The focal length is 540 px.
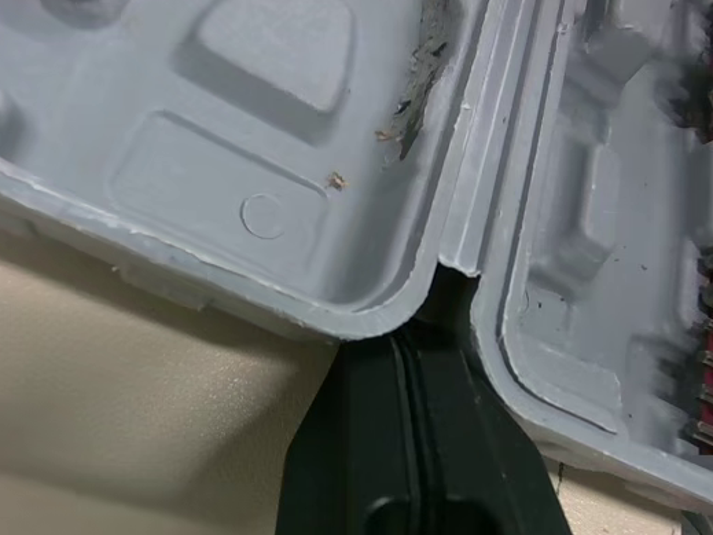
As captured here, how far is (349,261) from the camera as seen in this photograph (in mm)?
86

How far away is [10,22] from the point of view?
0.08 m

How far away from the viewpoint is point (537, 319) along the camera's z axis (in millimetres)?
101

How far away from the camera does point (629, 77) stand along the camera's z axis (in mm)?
129

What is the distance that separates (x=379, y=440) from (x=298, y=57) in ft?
0.22

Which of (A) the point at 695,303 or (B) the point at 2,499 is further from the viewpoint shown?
(A) the point at 695,303

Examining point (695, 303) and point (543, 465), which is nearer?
point (543, 465)

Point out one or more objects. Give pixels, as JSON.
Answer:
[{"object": "hinge notch", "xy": [437, 292]}]

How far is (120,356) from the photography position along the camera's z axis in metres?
0.08

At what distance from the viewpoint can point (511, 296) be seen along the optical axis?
3.29 inches

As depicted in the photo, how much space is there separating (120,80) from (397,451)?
0.07 m

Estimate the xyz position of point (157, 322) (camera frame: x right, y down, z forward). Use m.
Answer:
(-0.029, 0.008, 0.079)

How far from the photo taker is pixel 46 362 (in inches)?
2.82

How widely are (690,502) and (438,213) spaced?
0.07 meters

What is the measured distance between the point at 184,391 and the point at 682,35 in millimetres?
150

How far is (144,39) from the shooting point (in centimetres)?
8.5

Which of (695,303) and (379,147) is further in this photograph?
(695,303)

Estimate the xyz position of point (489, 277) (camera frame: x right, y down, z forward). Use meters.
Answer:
(0.021, 0.002, 0.085)
